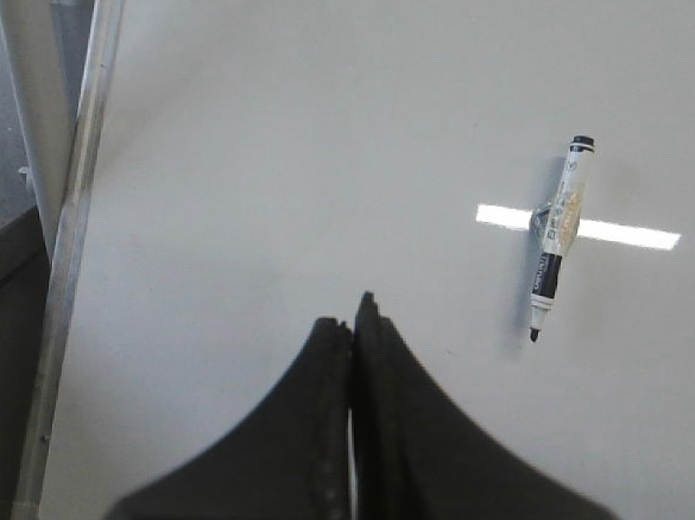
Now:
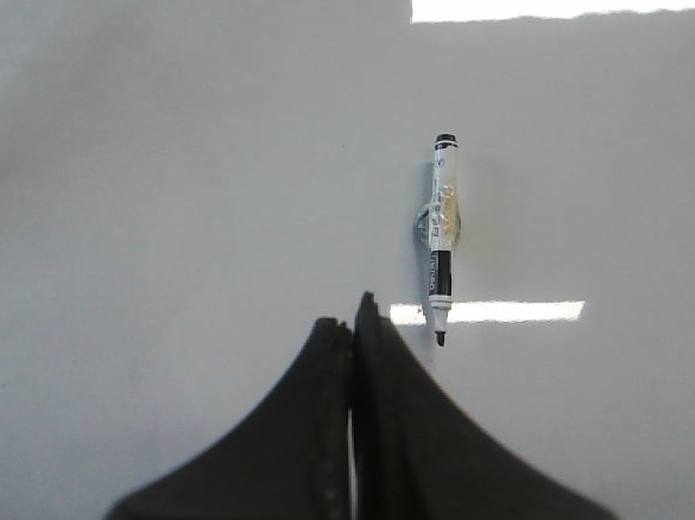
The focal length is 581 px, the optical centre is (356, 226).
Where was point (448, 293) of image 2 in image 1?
[550, 296]
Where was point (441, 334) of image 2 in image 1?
[535, 331]
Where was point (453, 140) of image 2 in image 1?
[590, 144]
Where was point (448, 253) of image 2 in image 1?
[559, 258]
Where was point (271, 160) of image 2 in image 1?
[402, 132]
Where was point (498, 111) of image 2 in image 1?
[647, 113]
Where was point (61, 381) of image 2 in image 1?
[195, 303]
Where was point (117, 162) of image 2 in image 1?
[259, 111]
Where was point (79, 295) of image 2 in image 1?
[216, 231]
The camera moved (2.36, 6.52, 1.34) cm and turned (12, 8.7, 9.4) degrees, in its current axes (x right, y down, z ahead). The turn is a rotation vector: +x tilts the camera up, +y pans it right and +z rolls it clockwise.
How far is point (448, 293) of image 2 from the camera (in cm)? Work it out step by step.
In image 1: (550, 296)
Lens distortion: small
With the camera's turn undone = (550, 296) rotated by (-12, -8.7, -9.4) degrees = (481, 392)
Parallax in y = 392 - 293 = 99 px
Pixels from centre = 392 - 226 = 166 px
Depth = (focal length * move down - pixels from centre * move ahead) / parallax = (581 * 6.52 - 166 * 1.34) / 99 = (3788.12 - 222.44) / 99 = 3565.68 / 99 = 36.0 cm
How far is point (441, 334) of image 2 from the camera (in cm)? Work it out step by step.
In image 1: (535, 331)
Lens distortion: small
With the camera's turn undone = (535, 331) rotated by (-12, -8.7, -9.4) degrees = (474, 432)
Parallax in y = 432 - 334 = 98 px
Pixels from centre = 432 - 226 = 206 px
Depth = (focal length * move down - pixels from centre * move ahead) / parallax = (581 * 6.52 - 206 * 1.34) / 98 = (3788.12 - 276.04) / 98 = 3512.08 / 98 = 35.8 cm
